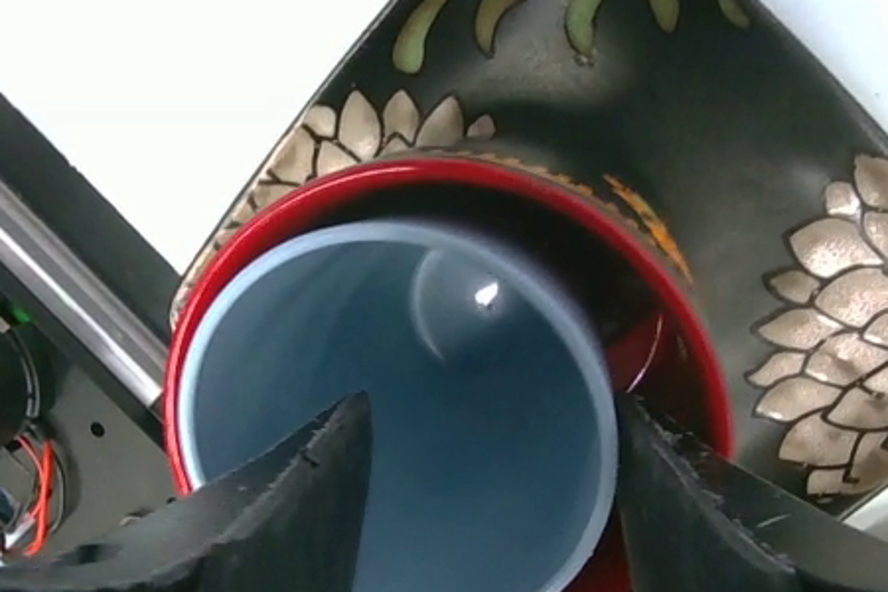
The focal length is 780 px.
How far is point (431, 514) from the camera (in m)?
0.163
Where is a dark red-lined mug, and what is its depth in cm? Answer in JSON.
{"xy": [669, 358], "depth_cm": 13.9}
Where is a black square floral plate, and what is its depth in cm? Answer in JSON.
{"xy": [843, 216], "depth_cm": 21.1}
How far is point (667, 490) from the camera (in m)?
0.097
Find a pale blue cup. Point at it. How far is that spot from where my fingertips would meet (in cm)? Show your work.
Where the fingertips would meet: pixel (489, 405), depth ~ 14.9 cm
Pale blue cup: pixel (429, 452), depth ~ 18.0 cm
Forward = object depth - fingertip depth = 18.0 - 14.9 = 3.1 cm
Right of the fingertips ~ -1.4 cm
Down from the fingertips ~ 1.4 cm
Straight-line distance = sqrt(forward**2 + right**2 + down**2) = sqrt(3.1**2 + (-1.4)**2 + 1.4**2) = 3.7 cm
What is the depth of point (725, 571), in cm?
7.3
